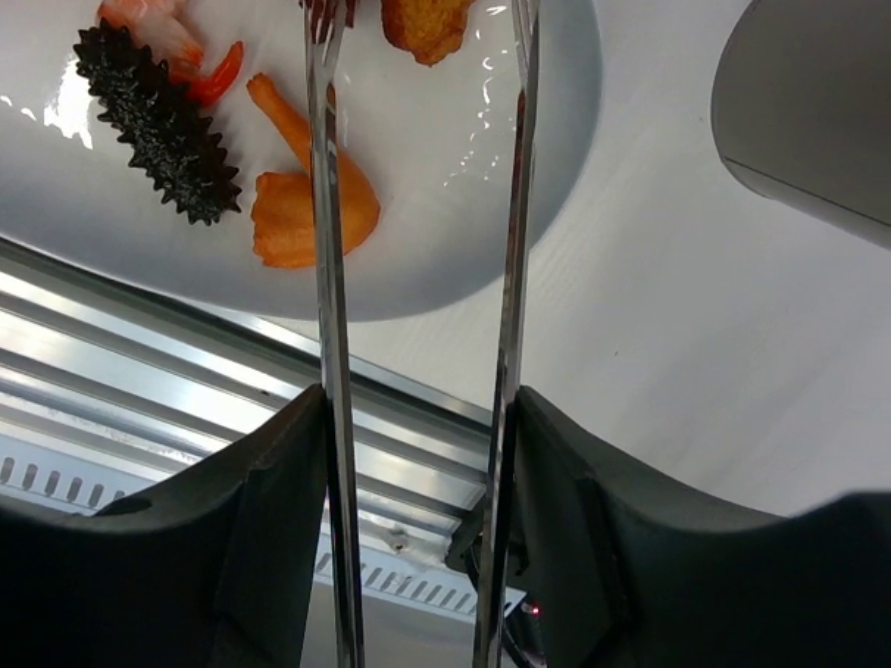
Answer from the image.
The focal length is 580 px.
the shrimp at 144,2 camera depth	18.8 centimetres
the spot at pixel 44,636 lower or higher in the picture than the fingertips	lower
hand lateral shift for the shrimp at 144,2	left 9.1 centimetres
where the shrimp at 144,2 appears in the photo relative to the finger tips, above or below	above
